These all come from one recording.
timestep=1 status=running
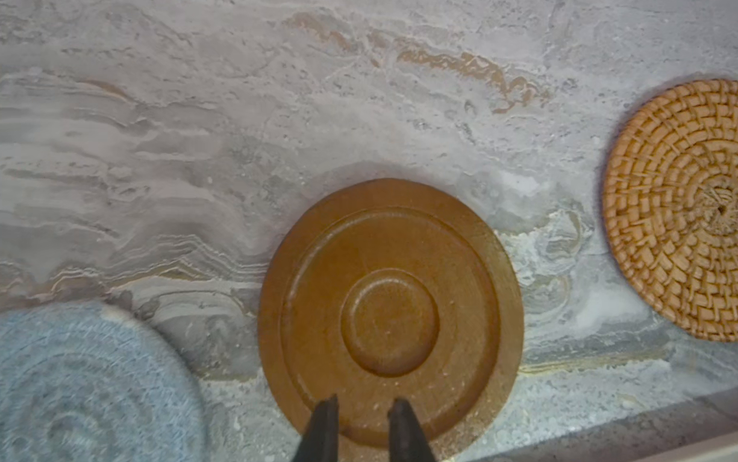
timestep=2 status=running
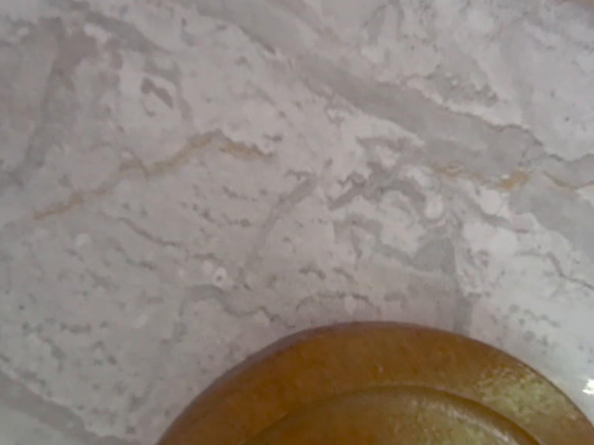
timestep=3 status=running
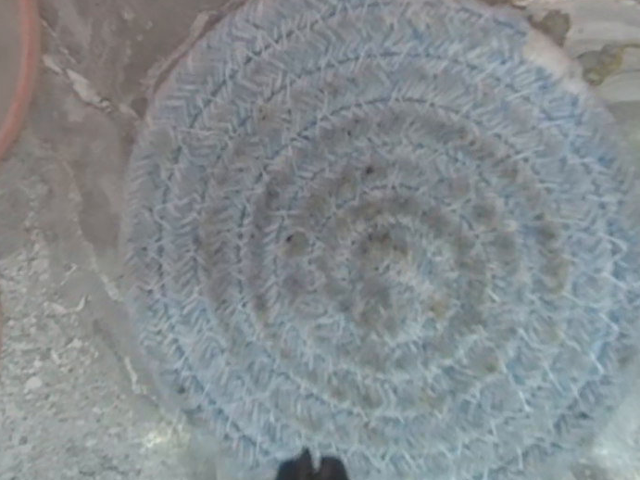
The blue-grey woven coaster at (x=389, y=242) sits 131 mm from the camera.
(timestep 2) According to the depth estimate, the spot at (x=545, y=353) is 105 mm from the camera.
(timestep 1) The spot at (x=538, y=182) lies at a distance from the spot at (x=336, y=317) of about 105 mm.
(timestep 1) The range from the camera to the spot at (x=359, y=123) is 176 mm.
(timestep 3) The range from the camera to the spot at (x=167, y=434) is 147 mm.
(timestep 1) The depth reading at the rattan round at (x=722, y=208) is 183 mm.
